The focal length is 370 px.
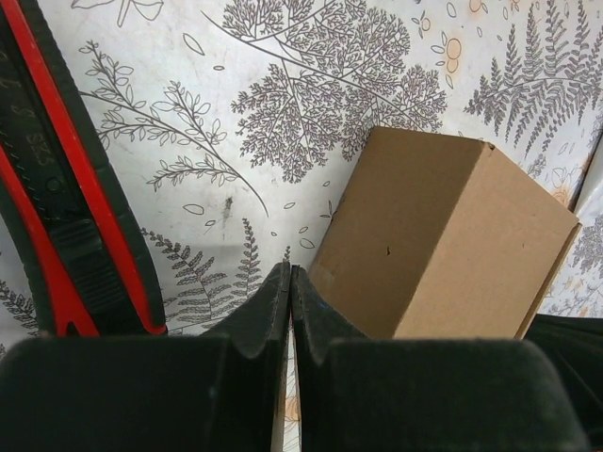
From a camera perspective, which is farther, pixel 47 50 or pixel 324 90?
pixel 324 90

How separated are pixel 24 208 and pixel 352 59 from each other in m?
0.14

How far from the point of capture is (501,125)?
0.752 ft

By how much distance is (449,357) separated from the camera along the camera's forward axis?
0.107 feet

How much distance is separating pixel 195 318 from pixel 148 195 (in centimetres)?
6.0

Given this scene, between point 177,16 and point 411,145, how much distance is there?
101mm

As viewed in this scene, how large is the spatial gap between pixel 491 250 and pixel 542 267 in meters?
0.06

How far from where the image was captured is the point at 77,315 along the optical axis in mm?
120

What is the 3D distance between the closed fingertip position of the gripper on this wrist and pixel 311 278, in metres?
0.04

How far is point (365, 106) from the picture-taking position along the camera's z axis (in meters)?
0.17

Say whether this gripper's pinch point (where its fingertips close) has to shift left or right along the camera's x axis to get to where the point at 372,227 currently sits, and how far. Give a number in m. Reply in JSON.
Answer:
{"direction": "right", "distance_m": 0.035}

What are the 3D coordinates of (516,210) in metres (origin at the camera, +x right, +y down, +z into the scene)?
(0.095, -0.008, 0.156)

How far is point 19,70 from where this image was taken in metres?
0.09

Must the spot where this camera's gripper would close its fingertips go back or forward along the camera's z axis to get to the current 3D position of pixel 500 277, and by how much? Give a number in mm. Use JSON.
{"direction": "forward", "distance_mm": 20}

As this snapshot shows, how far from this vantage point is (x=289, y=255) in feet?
0.59

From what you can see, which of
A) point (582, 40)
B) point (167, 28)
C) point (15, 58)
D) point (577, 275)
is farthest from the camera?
point (577, 275)

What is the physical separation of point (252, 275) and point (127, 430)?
0.469ft

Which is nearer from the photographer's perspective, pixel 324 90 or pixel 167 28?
pixel 167 28

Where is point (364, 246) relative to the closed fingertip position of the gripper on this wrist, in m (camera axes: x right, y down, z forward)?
(0.032, -0.011, 0.013)

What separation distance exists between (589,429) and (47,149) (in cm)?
30.6

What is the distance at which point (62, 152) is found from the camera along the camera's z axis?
106mm

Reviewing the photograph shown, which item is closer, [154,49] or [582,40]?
[154,49]

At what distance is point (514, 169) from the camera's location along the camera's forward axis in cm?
14.5

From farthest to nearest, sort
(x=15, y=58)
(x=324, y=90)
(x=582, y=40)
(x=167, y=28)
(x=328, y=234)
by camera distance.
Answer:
(x=582, y=40)
(x=328, y=234)
(x=324, y=90)
(x=167, y=28)
(x=15, y=58)

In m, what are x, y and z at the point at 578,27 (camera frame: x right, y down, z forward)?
(0.183, -0.130, 0.236)

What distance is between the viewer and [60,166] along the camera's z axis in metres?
0.11

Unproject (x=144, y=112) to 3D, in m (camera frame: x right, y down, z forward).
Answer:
(-0.051, -0.040, 0.126)
